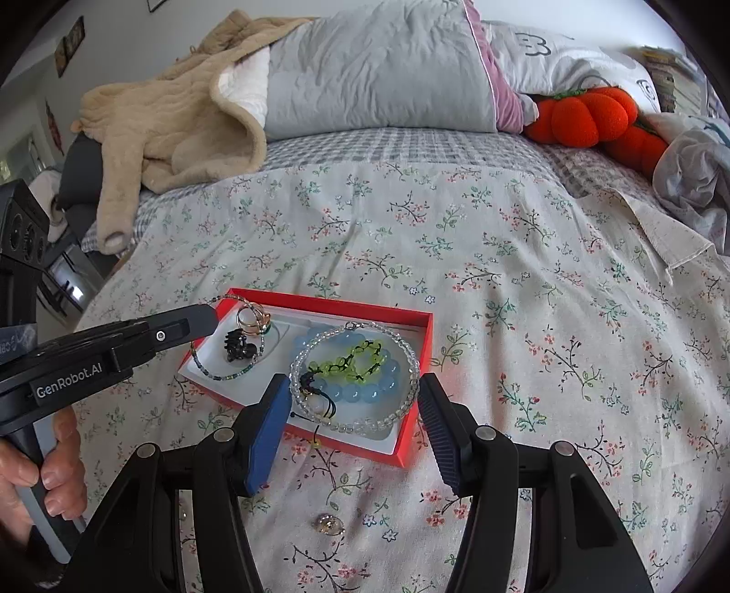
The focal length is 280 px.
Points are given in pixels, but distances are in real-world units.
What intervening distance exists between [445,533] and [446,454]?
0.381 feet

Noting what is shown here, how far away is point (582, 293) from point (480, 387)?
0.509ft

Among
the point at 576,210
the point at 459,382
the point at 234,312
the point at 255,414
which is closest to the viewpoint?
the point at 255,414

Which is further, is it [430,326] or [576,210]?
[576,210]

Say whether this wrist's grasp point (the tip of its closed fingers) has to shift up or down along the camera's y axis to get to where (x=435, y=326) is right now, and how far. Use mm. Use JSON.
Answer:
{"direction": "up", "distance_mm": 21}

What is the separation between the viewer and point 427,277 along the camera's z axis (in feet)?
0.896

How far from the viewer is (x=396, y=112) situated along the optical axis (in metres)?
0.526

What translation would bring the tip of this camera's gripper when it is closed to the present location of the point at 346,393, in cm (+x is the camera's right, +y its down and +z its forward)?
(-0.7, 1.3, 2.9)

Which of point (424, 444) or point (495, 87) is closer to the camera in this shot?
point (424, 444)

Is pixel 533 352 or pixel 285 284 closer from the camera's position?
pixel 533 352

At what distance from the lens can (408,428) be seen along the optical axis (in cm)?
14.7

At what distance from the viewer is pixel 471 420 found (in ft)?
0.269

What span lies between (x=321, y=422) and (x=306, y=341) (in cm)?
6.7

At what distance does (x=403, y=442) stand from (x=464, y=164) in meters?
0.394

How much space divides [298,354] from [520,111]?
684 mm

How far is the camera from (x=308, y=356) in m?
0.183

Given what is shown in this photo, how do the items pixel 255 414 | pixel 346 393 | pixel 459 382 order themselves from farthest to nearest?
pixel 459 382, pixel 346 393, pixel 255 414

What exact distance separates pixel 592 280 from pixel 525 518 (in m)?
0.257

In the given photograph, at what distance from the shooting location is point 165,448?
19.9cm

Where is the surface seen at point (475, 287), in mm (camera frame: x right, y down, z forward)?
(116, -20, 256)

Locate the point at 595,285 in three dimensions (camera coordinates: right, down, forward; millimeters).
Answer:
(262, -25, 225)

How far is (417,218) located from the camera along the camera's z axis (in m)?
0.355

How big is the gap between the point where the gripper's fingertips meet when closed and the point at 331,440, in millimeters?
39

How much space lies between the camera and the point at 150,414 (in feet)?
0.738

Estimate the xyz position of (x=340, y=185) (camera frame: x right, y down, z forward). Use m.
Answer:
(-0.026, -0.187, 0.398)

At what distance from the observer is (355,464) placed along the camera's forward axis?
17.6 centimetres

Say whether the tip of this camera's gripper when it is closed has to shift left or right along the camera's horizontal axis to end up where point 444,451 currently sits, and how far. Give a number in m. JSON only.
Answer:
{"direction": "right", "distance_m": 0.027}
